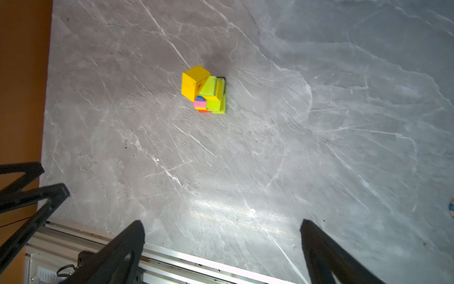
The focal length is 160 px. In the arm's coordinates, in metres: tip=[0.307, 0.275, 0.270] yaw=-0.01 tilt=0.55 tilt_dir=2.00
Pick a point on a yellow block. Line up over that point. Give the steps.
Yellow block: at (194, 77)
Spot straight below the gripper: (250, 166)
Offset right in the picture: about -0.078 m
Offset up in the picture: about 0.143 m
Picture right, in the arm's axes = (cos(yaw), sin(yaw)) = (cos(-0.01), sin(-0.01)) = (1.000, -0.010)
Picture up, in the arm's axes = (-sin(yaw), cos(yaw)) = (0.010, 1.000)
Move = offset right * picture right + offset up * picture up = -0.078 * (1.000, -0.010) + 0.143 * (0.010, 1.000) = (-0.077, 0.144) m
Goal = tip + move = (0.307, 0.275) + (-0.077, 0.144) = (0.230, 0.419) m
Distance to move = sqrt((-0.077)^2 + 0.144^2) = 0.163 m
Lined up before the move (within 0.02 m)? 0.163 >= 0.02, so no
